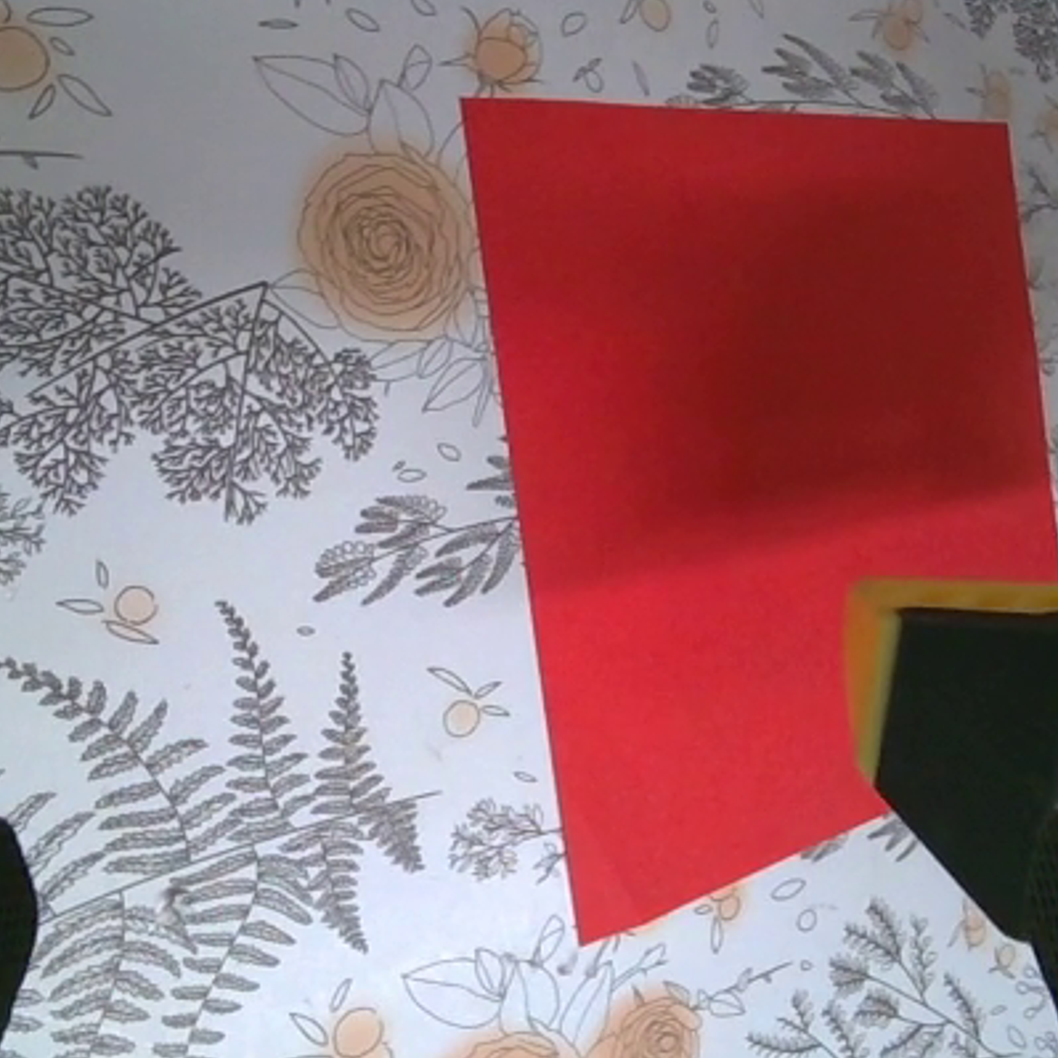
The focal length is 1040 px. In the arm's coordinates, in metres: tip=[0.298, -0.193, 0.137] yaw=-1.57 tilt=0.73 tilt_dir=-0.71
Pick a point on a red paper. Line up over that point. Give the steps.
Red paper: pixel (767, 335)
Going straight down, the gripper lands at: (206, 707)
Gap right in the image ≈ 0.145 m
Gap up in the image ≈ 0.086 m
Image right, in the arm's axes = (cos(yaw), sin(yaw)) = (cos(-1.57), sin(-1.57)) = (0.001, -1.000)
Image up, in the arm's axes = (-sin(yaw), cos(yaw)) = (1.000, 0.001)
Move = gap right × image right + gap up × image up = 0.145 × (0.001, -1.000) + 0.086 × (1.000, 0.001) = (0.086, -0.145) m
New position = tip + move = (0.298, -0.193) + (0.086, -0.145) = (0.384, -0.338) m
Length of the move = √(0.086² + (-0.145)²) = 0.169 m
Already lined up (within 0.02 m)? 0.169 ≥ 0.02, so no
